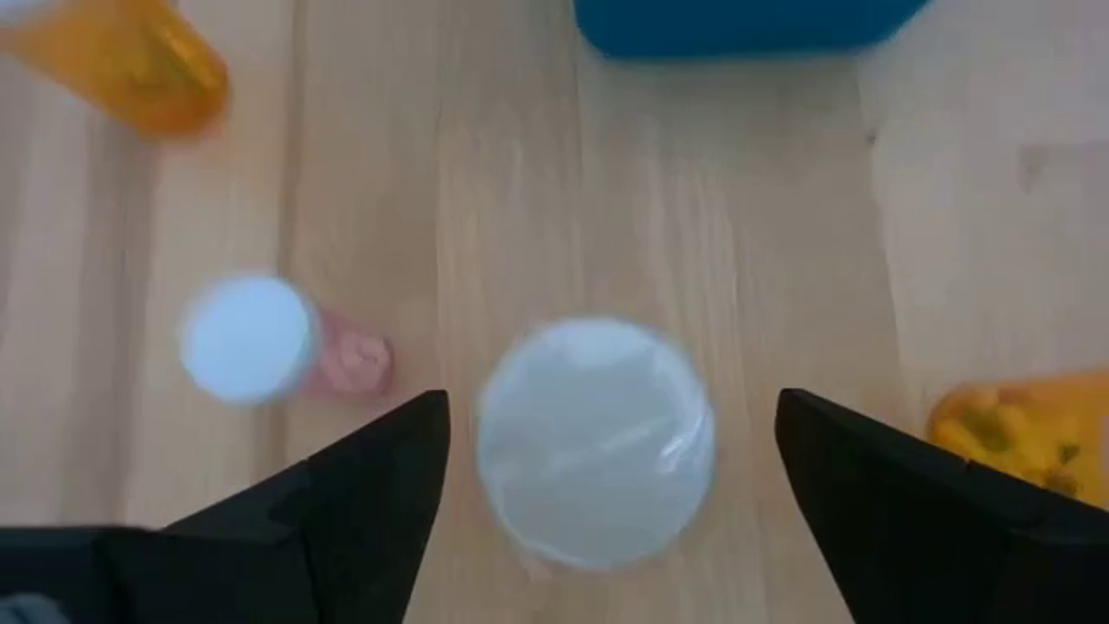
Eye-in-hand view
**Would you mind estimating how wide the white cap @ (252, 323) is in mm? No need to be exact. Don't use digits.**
twenty-eight millimetres

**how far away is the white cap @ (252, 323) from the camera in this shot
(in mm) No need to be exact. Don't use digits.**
one hundred twelve millimetres

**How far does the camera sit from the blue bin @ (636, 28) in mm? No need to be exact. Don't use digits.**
one hundred sixty-eight millimetres

